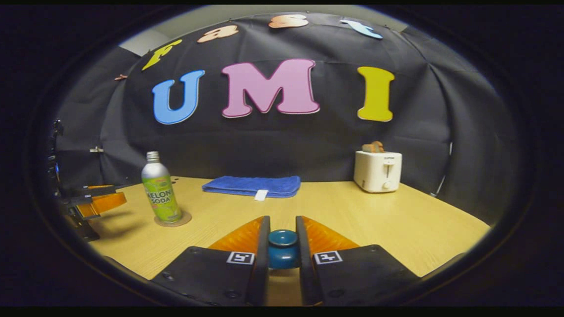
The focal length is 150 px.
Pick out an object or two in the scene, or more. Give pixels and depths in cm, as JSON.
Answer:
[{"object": "blue teacup lid", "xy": [281, 247], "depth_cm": 9.2}]

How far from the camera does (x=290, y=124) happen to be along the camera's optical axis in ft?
1.82

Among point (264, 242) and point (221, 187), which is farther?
point (221, 187)

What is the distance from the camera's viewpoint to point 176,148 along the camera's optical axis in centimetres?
60.2

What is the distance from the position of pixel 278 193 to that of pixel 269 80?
1.537 feet

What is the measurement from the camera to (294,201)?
427 mm

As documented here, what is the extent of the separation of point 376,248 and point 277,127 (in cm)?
54.6

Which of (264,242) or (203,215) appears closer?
(264,242)

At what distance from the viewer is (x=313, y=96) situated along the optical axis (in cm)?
51.0

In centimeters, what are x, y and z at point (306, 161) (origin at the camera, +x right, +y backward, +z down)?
(10.1, -60.2, 1.5)

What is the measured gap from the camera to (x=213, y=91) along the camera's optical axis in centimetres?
51.3

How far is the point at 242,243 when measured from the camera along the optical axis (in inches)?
3.28

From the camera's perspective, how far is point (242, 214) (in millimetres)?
333

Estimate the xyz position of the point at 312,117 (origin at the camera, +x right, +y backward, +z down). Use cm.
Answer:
(11.4, -54.1, -17.7)

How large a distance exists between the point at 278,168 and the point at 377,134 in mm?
464

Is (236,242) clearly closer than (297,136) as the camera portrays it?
Yes

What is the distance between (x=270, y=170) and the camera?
2.049ft

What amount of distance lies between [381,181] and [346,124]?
0.924 feet
